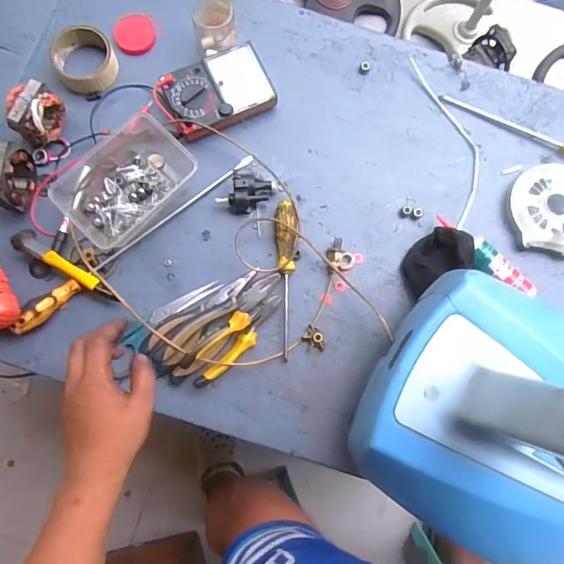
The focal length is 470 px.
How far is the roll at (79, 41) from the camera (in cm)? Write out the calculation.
Opposite edges: (85, 25), (85, 95)
Physical size across the view ≈ 10.2 cm
Size in the image = 95 − 25 = 70 px
Depth = focal length × physical size ÷ size in the image = 470 × 10.2 ÷ 70 = 68.5 cm
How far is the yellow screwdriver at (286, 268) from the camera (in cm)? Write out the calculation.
Opposite edges: (286, 199), (286, 362)
Physical size across the view ≈ 22.5 cm
Size in the image = 362 − 199 = 163 px
Depth = focal length × physical size ÷ size in the image = 470 × 22.5 ÷ 163 = 64.9 cm
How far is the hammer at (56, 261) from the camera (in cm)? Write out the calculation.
Opposite edges: (12, 236), (100, 284)
Physical size across the view ≈ 13.4 cm
Size in the image = √((100 − 12)² + (284 − 236)²) = 100 px
Depth = focal length × physical size ÷ size in the image = 470 × 13.4 ÷ 100 = 63.0 cm
